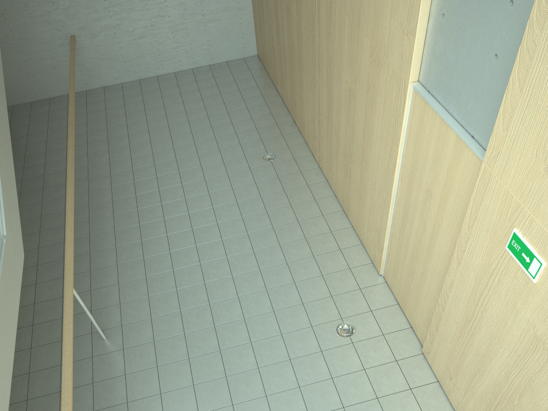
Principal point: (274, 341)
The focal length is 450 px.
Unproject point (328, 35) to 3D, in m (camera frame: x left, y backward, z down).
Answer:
(-0.56, -4.67, -3.15)

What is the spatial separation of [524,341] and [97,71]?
27.6 ft

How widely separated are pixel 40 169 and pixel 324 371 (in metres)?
5.46

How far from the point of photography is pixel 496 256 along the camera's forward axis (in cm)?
283

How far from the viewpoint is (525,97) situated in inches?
89.5

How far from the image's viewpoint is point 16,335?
4944 mm

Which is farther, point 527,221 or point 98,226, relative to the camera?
point 98,226

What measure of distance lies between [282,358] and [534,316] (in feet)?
7.73

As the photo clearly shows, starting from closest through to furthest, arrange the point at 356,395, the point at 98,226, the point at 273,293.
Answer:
the point at 356,395
the point at 273,293
the point at 98,226

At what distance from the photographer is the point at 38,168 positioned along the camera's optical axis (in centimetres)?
682

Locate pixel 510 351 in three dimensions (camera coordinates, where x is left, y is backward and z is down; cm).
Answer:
(-154, -295, 7)

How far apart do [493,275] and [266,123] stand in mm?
5248

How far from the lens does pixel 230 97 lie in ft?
24.8

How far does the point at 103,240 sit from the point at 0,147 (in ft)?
6.96

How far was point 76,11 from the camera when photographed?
23.8ft

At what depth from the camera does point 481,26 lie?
2555mm

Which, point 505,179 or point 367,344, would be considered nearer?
point 505,179

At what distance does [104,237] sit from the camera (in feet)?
18.9

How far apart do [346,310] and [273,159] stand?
292 cm

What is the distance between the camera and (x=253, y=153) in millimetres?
6570

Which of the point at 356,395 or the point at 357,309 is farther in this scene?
the point at 357,309

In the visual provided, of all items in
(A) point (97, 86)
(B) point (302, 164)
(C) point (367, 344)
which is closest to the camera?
(C) point (367, 344)

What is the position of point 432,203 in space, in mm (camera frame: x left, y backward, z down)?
(-1226, -3512, -1070)
